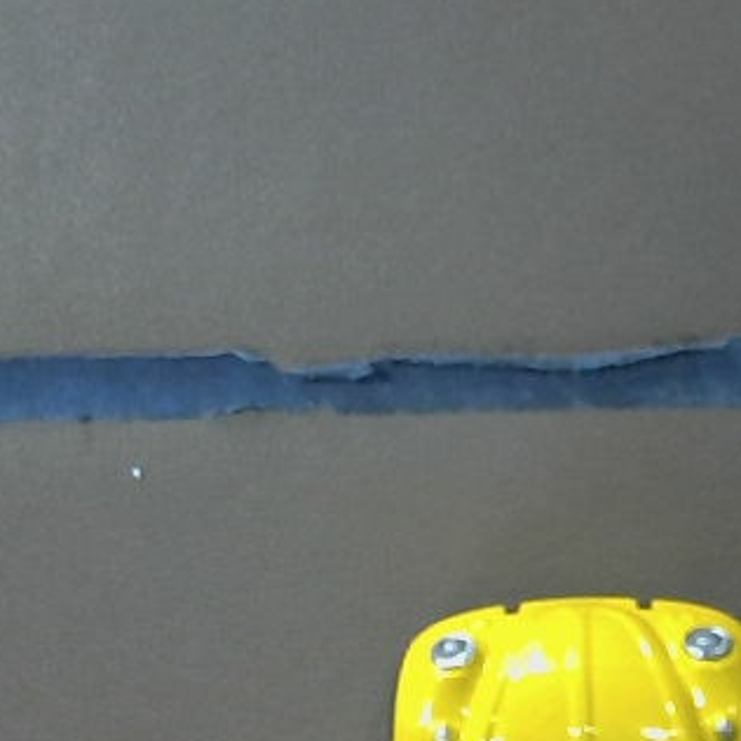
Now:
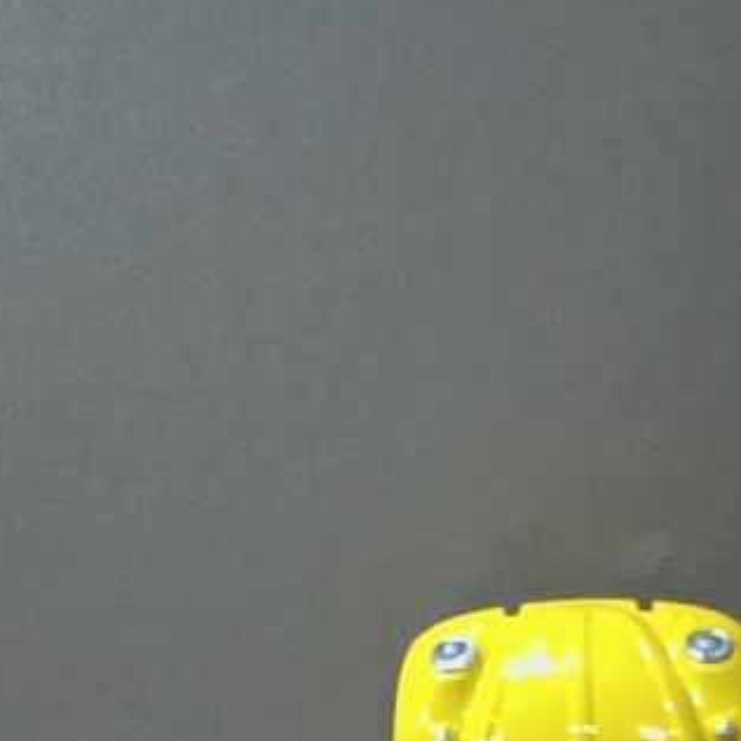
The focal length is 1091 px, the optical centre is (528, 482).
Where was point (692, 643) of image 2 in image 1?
moved
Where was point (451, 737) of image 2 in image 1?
moved
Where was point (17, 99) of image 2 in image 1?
out of view
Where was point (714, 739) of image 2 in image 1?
moved
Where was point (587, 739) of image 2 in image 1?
moved
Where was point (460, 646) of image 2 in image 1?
moved
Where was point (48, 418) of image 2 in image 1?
out of view
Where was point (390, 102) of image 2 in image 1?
out of view
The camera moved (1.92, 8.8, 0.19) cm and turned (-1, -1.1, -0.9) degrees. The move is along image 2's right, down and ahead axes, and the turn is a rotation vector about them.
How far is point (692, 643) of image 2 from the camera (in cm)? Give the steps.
In image 1: it moved, so can't triangulate
Depth ≈ 12.8 cm
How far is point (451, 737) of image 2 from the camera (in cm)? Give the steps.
In image 1: it moved, so can't triangulate
Depth ≈ 12.4 cm
